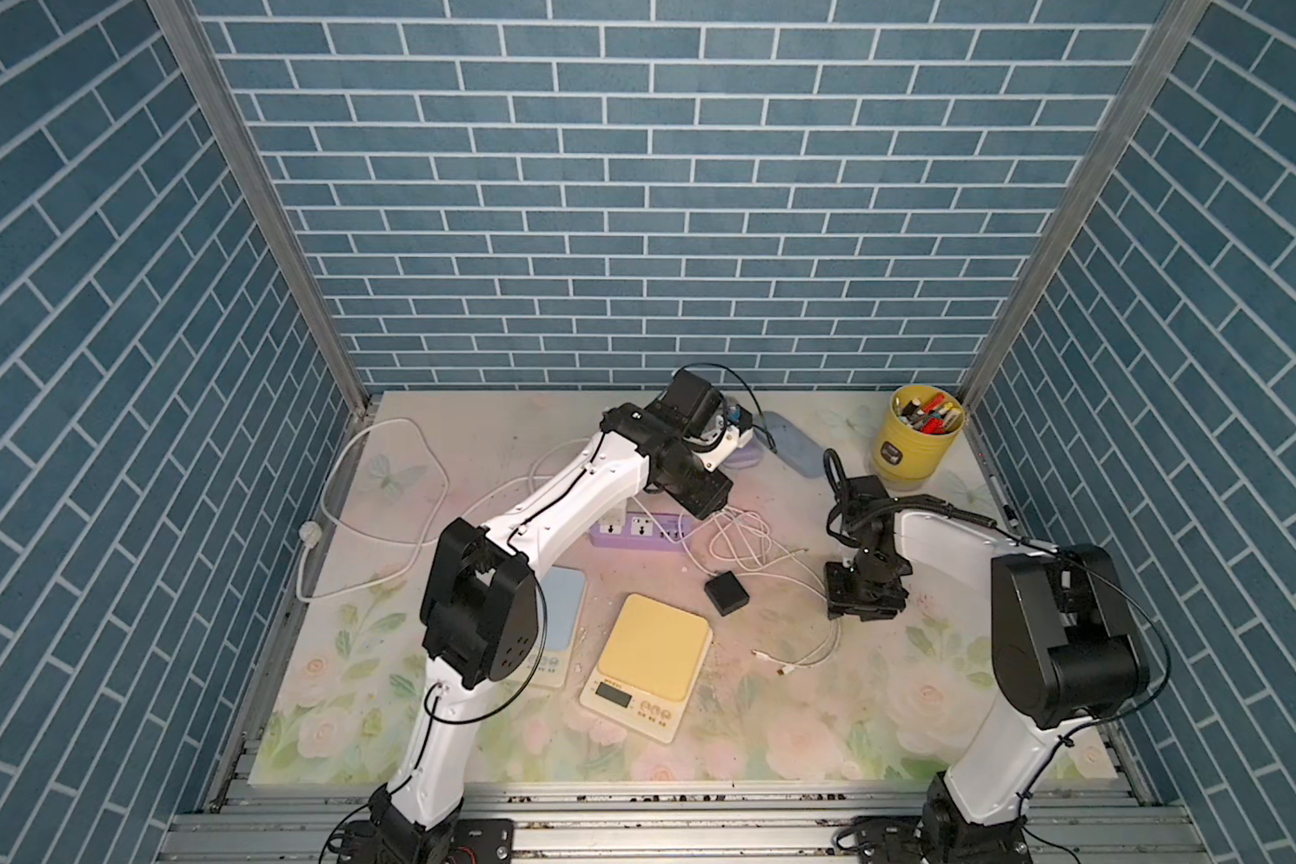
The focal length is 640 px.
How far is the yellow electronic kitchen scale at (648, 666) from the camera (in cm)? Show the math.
Endpoints: (602, 648), (694, 685)
Real size ~ 13.6 cm
Size in the image = sqrt((694 - 602)**2 + (685 - 648)**2) = 99 px
Distance = focal length * real size / size in the image = 640 * 13.6 / 99 = 87.9 cm
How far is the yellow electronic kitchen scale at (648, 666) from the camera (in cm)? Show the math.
Endpoints: (623, 727), (673, 604)
Real size ~ 17.7 cm
Size in the image = sqrt((673 - 623)**2 + (727 - 604)**2) = 133 px
Distance = focal length * real size / size in the image = 640 * 17.7 / 133 = 85.2 cm
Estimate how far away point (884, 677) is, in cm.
89.5
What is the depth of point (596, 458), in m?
0.623
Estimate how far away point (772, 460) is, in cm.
114.8
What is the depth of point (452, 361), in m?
1.200
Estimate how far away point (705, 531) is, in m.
1.033
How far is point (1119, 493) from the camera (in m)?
0.889
